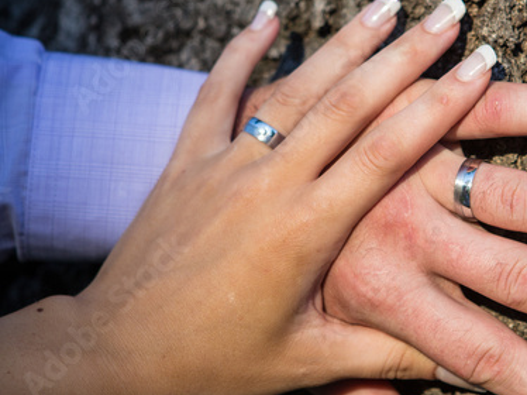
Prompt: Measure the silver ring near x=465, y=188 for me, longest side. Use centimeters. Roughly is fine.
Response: 2

